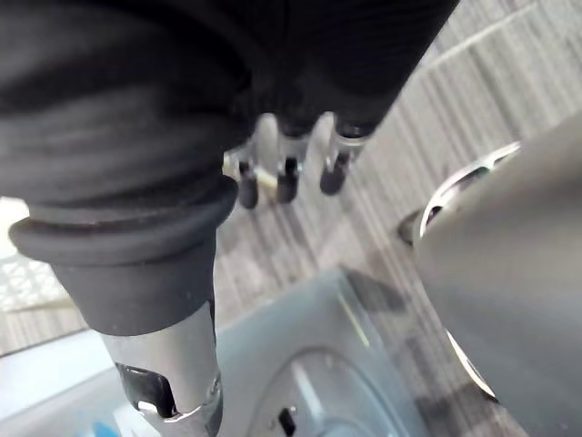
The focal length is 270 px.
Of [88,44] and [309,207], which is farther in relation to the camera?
[309,207]

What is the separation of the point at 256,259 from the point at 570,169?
582 mm

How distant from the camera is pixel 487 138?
48.6 centimetres

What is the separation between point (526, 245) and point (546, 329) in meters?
0.04

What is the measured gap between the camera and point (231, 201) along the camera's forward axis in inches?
2.43

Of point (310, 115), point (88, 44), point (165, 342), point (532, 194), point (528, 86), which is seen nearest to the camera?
point (88, 44)

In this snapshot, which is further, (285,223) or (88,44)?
(285,223)

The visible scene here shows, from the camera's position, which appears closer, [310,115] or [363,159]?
[310,115]

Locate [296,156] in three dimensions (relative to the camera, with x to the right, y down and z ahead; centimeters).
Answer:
(0.8, -4.4, 16.5)

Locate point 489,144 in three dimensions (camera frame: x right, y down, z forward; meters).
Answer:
(0.366, -0.151, 0.485)

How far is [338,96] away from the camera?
7.7 cm

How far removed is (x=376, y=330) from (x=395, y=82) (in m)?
0.51

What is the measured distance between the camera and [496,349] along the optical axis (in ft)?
0.51

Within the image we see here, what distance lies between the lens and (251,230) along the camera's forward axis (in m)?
0.66

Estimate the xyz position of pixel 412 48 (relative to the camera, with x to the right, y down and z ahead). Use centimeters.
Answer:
(3.0, -4.2, 6.4)

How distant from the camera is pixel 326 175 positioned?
0.18 metres

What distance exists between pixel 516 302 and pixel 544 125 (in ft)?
1.65

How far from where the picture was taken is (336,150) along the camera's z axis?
14.7 cm

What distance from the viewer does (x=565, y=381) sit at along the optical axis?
4.84 inches

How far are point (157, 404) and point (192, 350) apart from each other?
0.69 inches

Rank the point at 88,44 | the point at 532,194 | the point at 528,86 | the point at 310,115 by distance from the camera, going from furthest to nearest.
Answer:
the point at 528,86 > the point at 532,194 > the point at 310,115 > the point at 88,44

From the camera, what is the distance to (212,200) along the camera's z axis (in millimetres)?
56

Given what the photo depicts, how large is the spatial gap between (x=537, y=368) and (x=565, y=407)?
2.0cm
